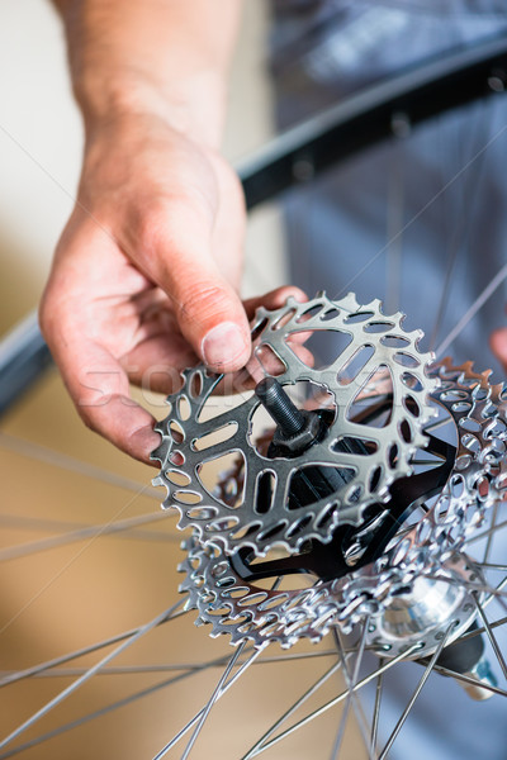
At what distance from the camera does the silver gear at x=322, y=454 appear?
18.3 inches or so.
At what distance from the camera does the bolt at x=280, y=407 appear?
18.7 inches or so.
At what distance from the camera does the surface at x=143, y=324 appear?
25.7 inches or so.
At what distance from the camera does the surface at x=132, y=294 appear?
25.6 inches or so.
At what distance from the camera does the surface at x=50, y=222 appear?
27.8 inches or so.
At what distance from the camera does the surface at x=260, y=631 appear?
18.2 inches or so.
